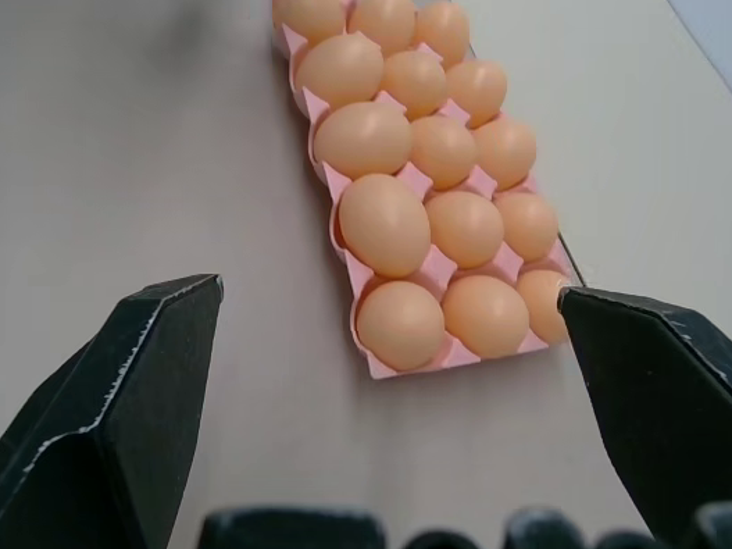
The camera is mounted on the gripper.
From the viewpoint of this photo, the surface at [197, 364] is 0.090 meters away.
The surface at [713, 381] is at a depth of 0.065 meters.
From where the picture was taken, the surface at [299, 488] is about 0.218 meters away.
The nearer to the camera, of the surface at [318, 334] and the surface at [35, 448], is the surface at [35, 448].
